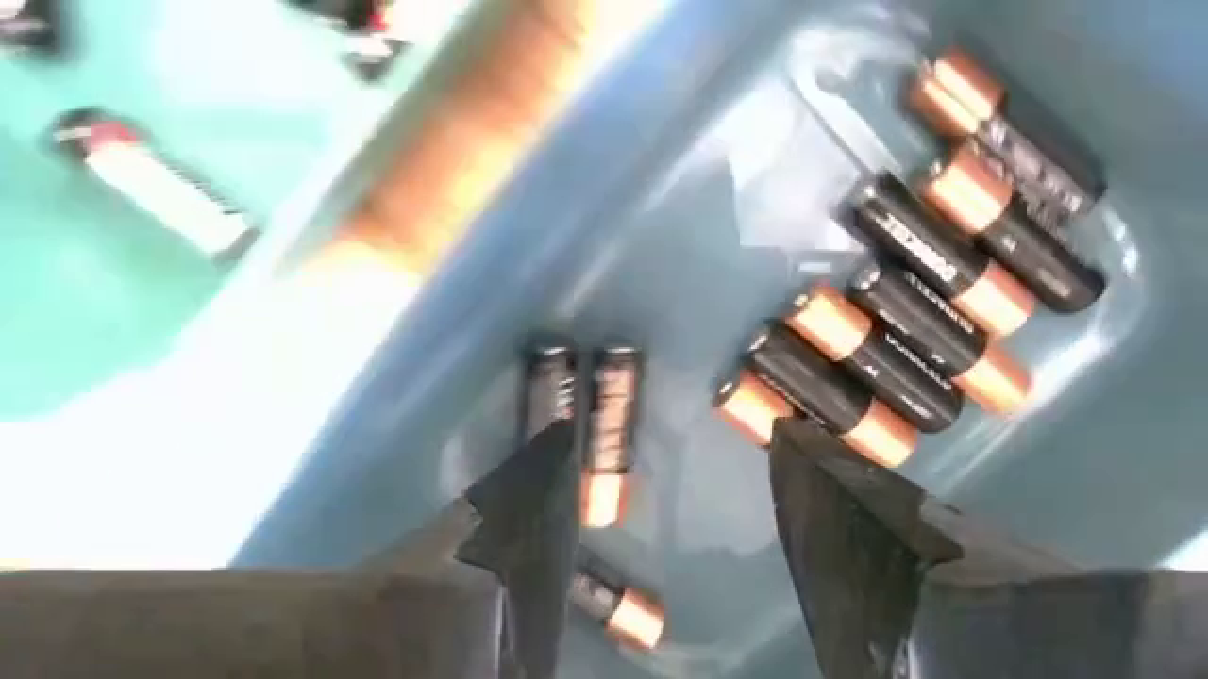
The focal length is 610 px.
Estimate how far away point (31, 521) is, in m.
0.193
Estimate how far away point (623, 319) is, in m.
0.156
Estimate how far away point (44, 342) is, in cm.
17.5
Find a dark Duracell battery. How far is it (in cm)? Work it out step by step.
Pixel: (963, 189)
Edge pixels: (938, 162), (1084, 306)
Apparent size = √((1084 - 938)² + (306 - 162)²) = 205 px
Real size ≈ 4.8 cm
Depth = focal length × real size / apparent size = 610 × 4.8 / 205 = 14.3 cm
